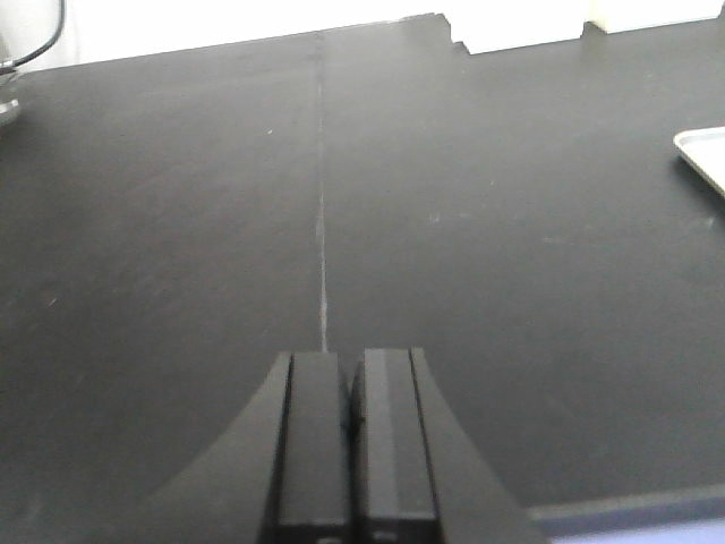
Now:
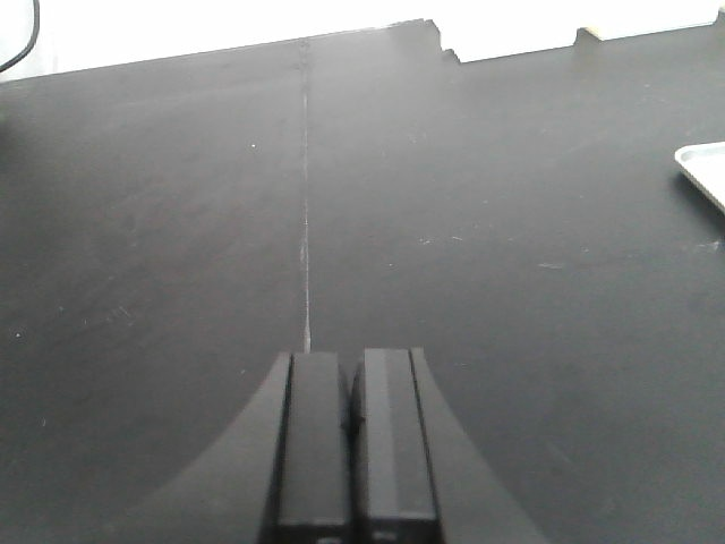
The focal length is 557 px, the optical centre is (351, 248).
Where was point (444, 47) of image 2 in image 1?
[454, 39]
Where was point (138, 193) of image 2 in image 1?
[161, 175]
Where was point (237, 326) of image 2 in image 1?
[257, 294]
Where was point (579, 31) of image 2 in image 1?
[586, 24]
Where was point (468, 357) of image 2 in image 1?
[474, 320]
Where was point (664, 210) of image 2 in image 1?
[663, 190]
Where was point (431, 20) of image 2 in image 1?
[441, 14]
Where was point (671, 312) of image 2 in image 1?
[665, 281]
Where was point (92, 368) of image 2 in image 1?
[123, 330]
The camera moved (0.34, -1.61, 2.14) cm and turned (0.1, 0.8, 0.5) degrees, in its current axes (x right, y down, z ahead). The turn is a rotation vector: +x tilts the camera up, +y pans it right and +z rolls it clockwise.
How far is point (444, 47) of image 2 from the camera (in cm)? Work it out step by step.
Same point in image 1: (454, 39)
Lens distortion: small
With the camera's turn undone = (454, 39) rotated by (-0.1, -0.8, -0.5) degrees = (444, 40)
Parallax in y = 40 - 47 = -7 px, too small to triangulate
Depth by eye ≈ 66.9 cm
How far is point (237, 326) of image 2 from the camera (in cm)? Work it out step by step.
Same point in image 1: (257, 294)
Lens distortion: small
With the camera's turn undone = (257, 294) rotated by (-0.1, -0.8, -0.5) degrees = (249, 296)
Parallax in y = 296 - 326 = -30 px
Pixels from centre = 296 - 248 = 48 px
Depth = (focal length · move down - pixels from centre · move ahead) / parallax = (557 · (-1.61) - 48 · 2.14) / (-30) = (-896.77 - 102.72) / (-30) = -999.49 / (-30) = 33.3 cm
